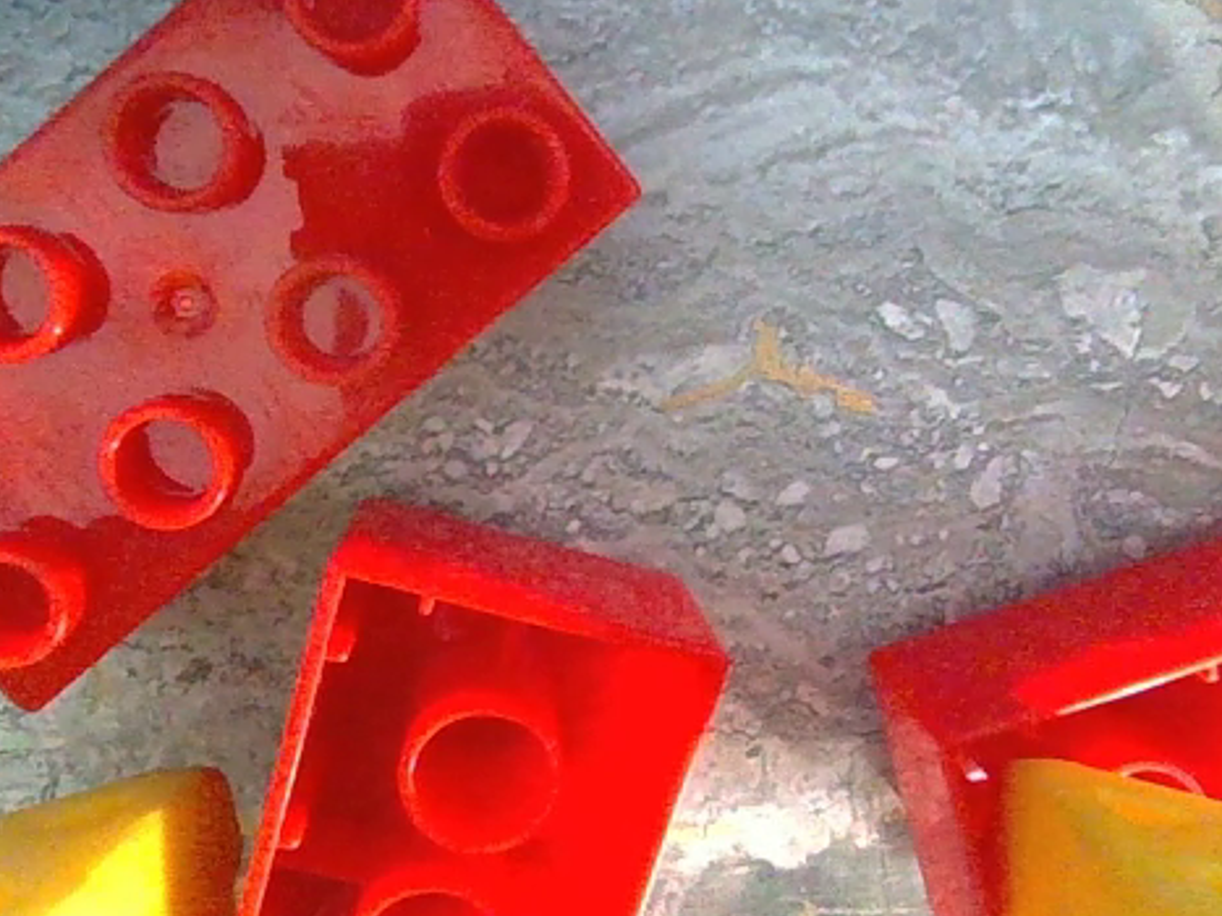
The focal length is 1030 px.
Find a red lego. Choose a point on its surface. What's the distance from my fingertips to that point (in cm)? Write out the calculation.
Where the fingertips would meet: pixel (605, 824), depth ≈ 9.3 cm
Red lego: pixel (331, 168), depth ≈ 7.4 cm
Forward = object depth − fingertip depth = 7.4 − 9.3 = -1.9 cm
Right of the fingertips ≈ -2.0 cm
Down from the fingertips ≈ -5.4 cm
Distance = √(forward² + right² + down²) = √((-1.9)² + (-2.0)² + (-5.4)²) = 6.1 cm
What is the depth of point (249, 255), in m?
0.074
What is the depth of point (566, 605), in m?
0.079
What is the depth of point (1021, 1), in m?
0.096
